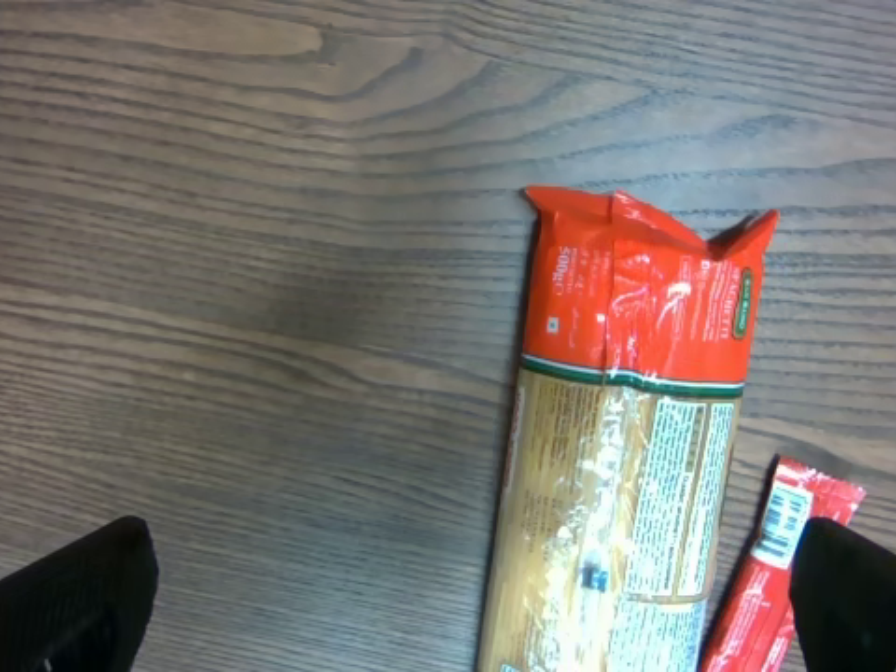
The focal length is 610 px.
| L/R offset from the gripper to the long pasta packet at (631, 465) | 59 mm to the right |
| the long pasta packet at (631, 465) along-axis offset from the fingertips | 102 mm |
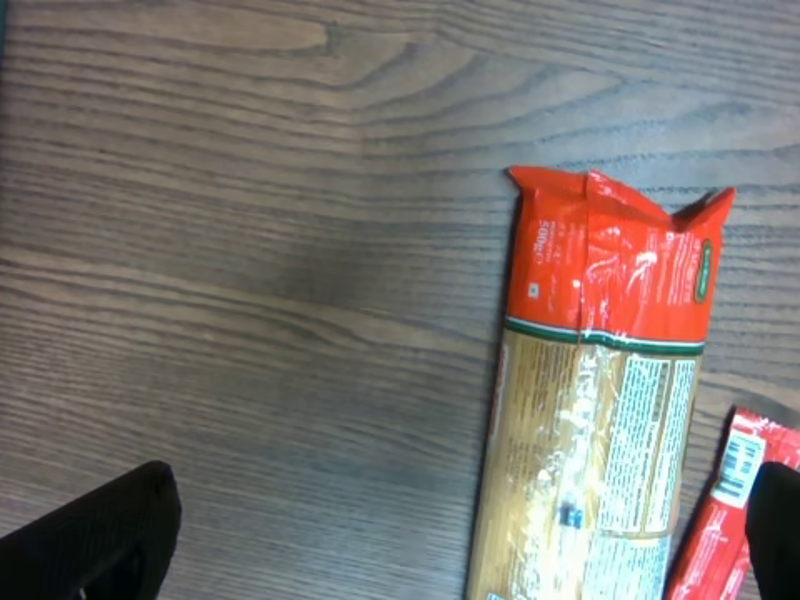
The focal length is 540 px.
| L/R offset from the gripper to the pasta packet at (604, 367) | 58 mm to the right |
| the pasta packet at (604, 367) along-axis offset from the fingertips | 107 mm |
